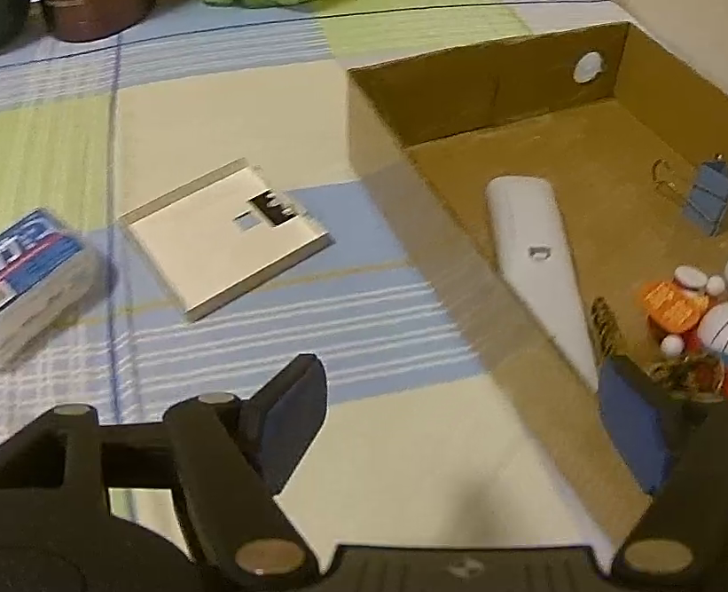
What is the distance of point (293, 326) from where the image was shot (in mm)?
317

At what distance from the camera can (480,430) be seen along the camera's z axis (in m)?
0.279

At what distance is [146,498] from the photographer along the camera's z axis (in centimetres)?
25.0

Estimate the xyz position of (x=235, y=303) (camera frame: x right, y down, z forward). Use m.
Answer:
(-0.064, 0.004, 0.325)

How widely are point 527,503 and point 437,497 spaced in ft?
0.119

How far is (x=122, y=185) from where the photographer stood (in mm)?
382

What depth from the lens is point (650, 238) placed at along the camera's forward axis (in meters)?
0.350

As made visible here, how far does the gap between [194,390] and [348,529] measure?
0.094 meters

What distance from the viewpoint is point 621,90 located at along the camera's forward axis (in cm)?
42.7

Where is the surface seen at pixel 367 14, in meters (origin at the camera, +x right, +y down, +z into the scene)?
(-0.002, -0.235, 0.522)

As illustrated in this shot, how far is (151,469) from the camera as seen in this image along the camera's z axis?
93mm

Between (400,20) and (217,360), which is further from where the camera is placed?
(400,20)

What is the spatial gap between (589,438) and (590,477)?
21 millimetres

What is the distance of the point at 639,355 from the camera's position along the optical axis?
0.978ft

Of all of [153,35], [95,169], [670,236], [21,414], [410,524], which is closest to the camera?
[410,524]

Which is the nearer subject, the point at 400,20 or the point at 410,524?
the point at 410,524

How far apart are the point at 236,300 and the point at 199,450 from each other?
241mm

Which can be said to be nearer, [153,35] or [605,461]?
[605,461]

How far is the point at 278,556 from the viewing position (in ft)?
0.219

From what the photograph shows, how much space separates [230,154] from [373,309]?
15.1 centimetres

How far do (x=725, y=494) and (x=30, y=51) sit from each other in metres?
0.585

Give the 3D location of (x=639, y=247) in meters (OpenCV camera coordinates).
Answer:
(0.153, -0.025, 0.346)

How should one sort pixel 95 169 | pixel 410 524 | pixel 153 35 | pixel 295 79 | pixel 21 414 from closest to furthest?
pixel 410 524 → pixel 21 414 → pixel 95 169 → pixel 295 79 → pixel 153 35
